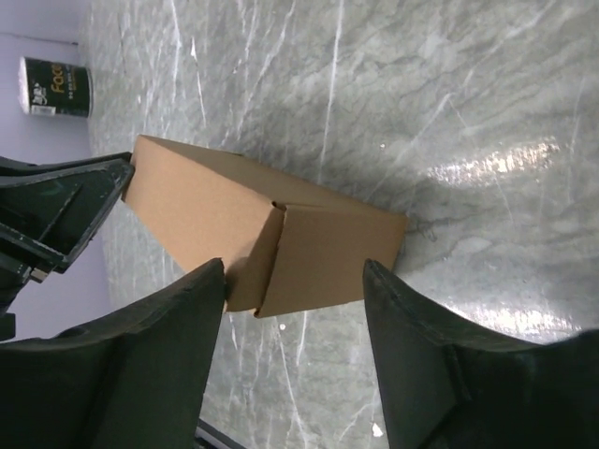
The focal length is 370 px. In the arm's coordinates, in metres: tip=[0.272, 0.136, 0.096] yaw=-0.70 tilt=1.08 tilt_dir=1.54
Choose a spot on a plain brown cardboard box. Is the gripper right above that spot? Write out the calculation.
Plain brown cardboard box: at (294, 240)
Going straight down, the gripper lands at: (417, 244)
Error right in the picture ≈ -0.003 m
Error up in the picture ≈ 0.011 m
Picture right, in the arm's axes = (cos(yaw), sin(yaw)) = (cos(-0.70), sin(-0.70)) = (0.765, -0.644)
Picture up, in the arm's axes = (-sin(yaw), cos(yaw)) = (0.644, 0.765)
Move = error right × picture right + error up × picture up = -0.003 × (0.765, -0.644) + 0.011 × (0.644, 0.765) = (0.005, 0.010) m
Target = tip + move = (0.272, 0.136) + (0.005, 0.010) = (0.277, 0.146) m
Length of the move = √(0.005² + 0.010²) = 0.011 m
Lined up (within 0.02 m)? 0.011 < 0.02, so yes
